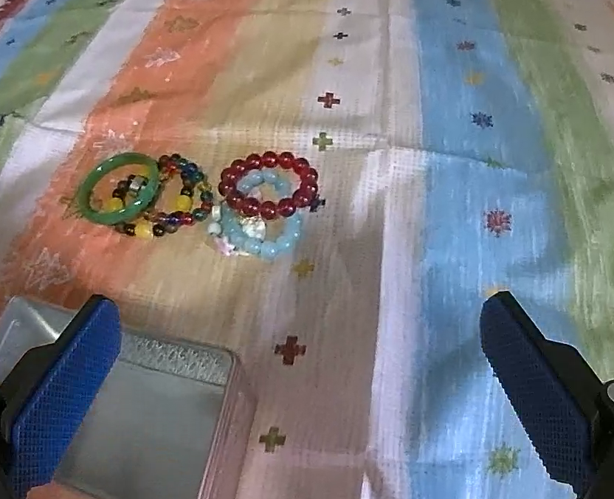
pixel x=558, y=259 camera range (cm): 30.2
pixel x=120, y=104 camera distance (cm): 40.4
range to pixel x=271, y=487 (cm): 22.6
